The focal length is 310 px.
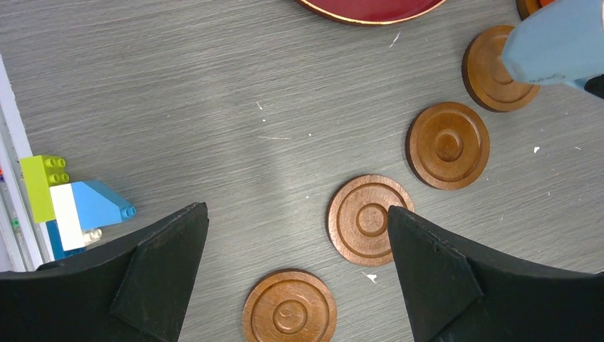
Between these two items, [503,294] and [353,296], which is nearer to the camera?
[503,294]

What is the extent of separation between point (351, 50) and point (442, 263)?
1.080 feet

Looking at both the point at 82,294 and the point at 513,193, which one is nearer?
the point at 82,294

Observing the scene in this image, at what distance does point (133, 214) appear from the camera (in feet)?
1.063

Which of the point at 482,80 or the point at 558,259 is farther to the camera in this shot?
the point at 558,259

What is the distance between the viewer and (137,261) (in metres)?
0.086

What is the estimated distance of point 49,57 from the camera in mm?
321

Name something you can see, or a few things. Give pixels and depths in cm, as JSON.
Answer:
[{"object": "coaster", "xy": [484, 71], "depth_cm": 38.6}]

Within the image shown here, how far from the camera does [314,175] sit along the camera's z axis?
0.365 metres

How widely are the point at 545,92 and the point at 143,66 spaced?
508 mm

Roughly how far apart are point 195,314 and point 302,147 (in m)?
0.226

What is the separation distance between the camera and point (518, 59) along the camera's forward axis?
1.052ft

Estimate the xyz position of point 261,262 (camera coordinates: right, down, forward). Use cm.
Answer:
(-4.7, 10.4, 35.6)

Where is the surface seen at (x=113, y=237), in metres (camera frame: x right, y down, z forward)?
(-0.205, 0.070, 0.333)

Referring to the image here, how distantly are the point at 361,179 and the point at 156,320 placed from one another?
0.294m

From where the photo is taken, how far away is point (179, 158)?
342 millimetres

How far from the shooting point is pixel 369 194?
1.203 feet

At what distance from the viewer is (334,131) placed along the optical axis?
368mm
